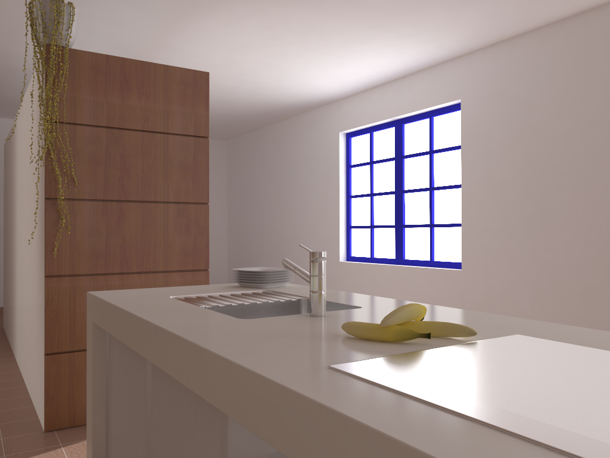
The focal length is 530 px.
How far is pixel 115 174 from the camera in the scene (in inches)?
114

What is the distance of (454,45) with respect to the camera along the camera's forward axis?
4168 millimetres

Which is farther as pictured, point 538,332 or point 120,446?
point 120,446

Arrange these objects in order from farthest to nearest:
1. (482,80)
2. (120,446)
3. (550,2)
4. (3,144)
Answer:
1. (3,144)
2. (482,80)
3. (550,2)
4. (120,446)

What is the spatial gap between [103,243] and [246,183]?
5002 mm

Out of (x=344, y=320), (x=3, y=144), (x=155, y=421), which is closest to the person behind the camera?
(x=344, y=320)

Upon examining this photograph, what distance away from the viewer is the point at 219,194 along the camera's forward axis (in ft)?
27.3

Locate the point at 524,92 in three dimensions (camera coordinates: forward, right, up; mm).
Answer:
(3919, 1628, 1014)

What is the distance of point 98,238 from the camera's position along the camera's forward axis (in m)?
2.86

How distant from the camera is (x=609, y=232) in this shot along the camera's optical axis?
3.40 metres

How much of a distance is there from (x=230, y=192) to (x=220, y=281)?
1.41 m

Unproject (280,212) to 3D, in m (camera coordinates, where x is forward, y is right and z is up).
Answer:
(6.96, -0.32, 0.22)

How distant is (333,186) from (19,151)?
3153mm

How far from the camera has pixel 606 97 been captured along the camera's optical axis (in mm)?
3420

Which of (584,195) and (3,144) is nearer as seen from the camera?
(584,195)

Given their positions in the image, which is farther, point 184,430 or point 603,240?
point 603,240

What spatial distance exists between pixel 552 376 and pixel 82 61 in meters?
2.79

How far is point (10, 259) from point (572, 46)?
4.97 meters

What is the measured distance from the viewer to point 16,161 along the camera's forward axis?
14.0 feet

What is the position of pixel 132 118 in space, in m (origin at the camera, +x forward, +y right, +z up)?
(2.96, -0.97, 0.62)

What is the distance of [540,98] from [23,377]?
13.7 ft

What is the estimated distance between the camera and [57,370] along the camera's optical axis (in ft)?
9.00

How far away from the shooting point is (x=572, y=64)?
3611mm
